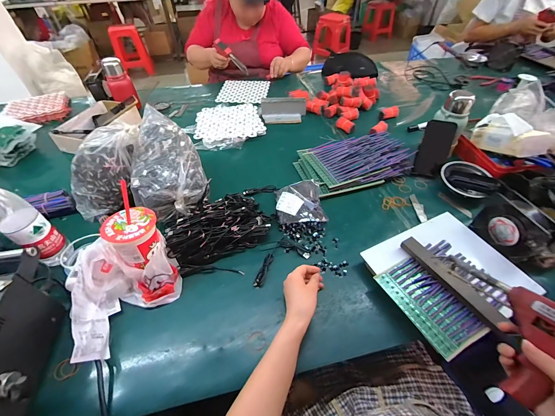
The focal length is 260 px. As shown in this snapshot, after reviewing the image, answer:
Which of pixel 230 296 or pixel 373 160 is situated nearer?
pixel 230 296

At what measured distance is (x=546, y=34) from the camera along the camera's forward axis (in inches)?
60.06

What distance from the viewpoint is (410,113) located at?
133.2 centimetres

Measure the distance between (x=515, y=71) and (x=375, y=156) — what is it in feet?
4.237

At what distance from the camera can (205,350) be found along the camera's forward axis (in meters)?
0.457

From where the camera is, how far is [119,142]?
57.3cm

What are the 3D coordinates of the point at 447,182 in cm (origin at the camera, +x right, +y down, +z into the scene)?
(45.7, -6.9, 69.9)

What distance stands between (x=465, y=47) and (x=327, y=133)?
6.065ft

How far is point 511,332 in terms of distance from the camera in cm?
33.8

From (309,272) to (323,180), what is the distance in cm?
28.7

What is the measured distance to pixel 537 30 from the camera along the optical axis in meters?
1.502

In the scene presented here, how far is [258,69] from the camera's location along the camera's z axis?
1387 millimetres

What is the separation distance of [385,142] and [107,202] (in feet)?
2.583

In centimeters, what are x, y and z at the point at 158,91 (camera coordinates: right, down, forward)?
(-50.9, -49.7, 110.6)

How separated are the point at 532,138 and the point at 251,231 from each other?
74.5 cm

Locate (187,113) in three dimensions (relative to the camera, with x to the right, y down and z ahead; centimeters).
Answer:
(-35.6, -37.4, 102.2)

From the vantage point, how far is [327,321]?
0.482 m

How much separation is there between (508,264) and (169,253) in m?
0.704

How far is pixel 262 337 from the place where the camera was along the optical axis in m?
0.469

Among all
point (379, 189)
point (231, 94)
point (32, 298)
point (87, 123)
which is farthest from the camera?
point (231, 94)

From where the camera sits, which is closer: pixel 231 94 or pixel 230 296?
pixel 230 296

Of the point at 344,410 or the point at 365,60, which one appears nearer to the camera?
the point at 344,410

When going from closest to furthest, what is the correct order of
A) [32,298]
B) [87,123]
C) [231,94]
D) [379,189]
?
1. [32,298]
2. [379,189]
3. [87,123]
4. [231,94]
